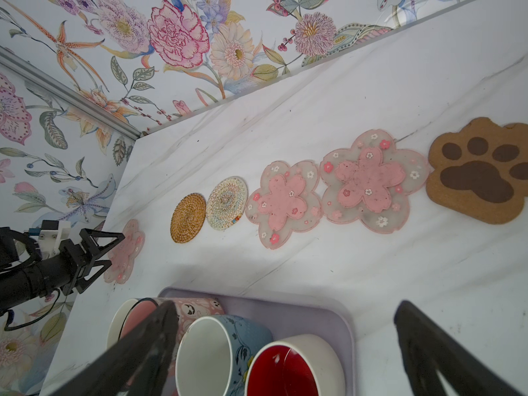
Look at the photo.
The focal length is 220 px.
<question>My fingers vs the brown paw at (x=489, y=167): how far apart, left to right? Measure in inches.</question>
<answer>right: 9.6 inches</answer>
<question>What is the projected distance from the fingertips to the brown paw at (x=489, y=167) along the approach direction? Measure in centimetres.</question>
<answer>17.7 centimetres</answer>
